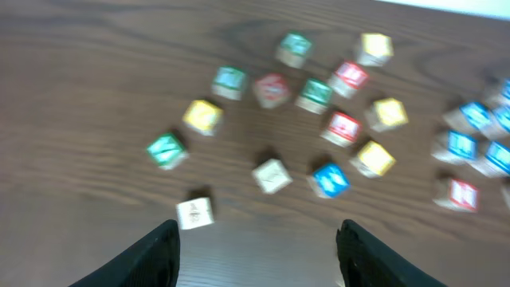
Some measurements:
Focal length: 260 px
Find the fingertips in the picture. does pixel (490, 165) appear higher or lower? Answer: higher
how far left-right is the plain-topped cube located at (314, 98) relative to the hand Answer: 2.9 in right
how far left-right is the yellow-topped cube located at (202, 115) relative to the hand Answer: 2.5 in left
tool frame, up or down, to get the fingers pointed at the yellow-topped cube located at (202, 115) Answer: down
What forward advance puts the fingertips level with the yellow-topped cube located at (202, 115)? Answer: approx. 8.8 in
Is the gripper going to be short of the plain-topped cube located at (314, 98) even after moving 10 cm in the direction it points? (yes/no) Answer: yes
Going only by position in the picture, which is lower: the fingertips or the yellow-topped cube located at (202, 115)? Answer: the fingertips
